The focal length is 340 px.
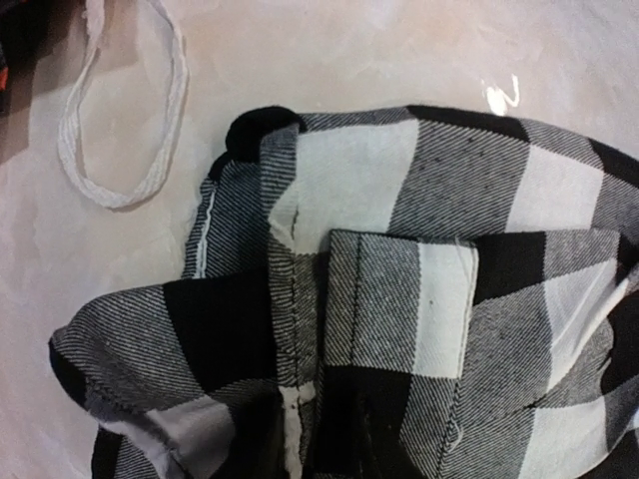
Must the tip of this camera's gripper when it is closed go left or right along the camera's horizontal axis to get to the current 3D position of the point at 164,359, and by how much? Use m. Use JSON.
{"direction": "left", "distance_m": 0.041}

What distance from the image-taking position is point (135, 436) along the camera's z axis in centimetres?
7.4

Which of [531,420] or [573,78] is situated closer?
[531,420]

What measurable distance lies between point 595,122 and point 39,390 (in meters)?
0.26

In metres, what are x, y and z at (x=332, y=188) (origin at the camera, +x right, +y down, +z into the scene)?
(0.004, -0.012, 0.086)

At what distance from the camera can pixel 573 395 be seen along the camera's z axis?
0.285 ft

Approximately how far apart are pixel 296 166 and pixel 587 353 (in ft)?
0.38

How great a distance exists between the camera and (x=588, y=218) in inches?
3.73

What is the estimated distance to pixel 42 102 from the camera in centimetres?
9.8

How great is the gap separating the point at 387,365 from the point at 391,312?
0.01 meters

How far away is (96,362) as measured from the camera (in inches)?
2.87

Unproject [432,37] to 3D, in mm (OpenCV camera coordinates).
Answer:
(43, -73, 106)

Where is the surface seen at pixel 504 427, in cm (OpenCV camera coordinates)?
(6.0, 6.2, 8.5)

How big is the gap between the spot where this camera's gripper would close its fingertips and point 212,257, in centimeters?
5.5

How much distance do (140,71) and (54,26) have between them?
0.06m

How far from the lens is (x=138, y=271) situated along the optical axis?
9.8cm

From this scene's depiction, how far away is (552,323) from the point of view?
3.49 inches

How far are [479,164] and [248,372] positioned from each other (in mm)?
88

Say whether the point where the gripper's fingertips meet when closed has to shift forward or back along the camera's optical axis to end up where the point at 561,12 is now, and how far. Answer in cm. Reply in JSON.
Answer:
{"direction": "forward", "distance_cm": 1.8}

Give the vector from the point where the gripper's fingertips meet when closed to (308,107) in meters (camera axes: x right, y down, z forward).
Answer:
(-0.003, -0.093, 0.010)

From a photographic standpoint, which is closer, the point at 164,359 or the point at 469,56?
the point at 164,359

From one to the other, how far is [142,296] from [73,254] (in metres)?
0.04

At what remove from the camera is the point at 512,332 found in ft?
0.29

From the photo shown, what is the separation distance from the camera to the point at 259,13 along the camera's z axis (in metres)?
0.10
